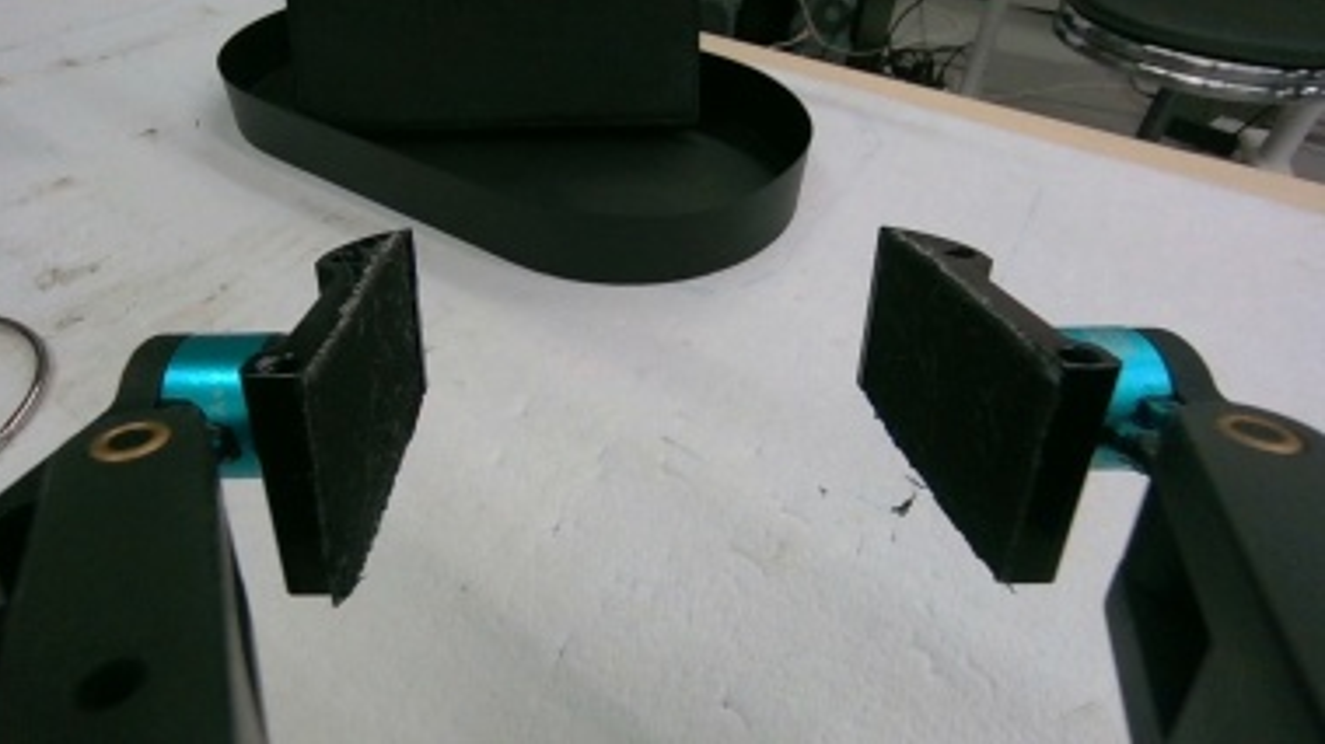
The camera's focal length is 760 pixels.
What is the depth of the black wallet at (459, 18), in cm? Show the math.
Real span: about 18.2 cm
Edges: (293, 22), (698, 14)
Span in the image = sqrt((698 - 293)^2 + (22 - 14)^2) = 405 px
Distance from the camera = focal length * real span / span in the image = 760 * 18.2 / 405 = 34.2 cm
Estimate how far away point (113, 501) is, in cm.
6.5
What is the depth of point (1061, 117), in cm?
177.3
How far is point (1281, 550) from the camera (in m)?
0.06
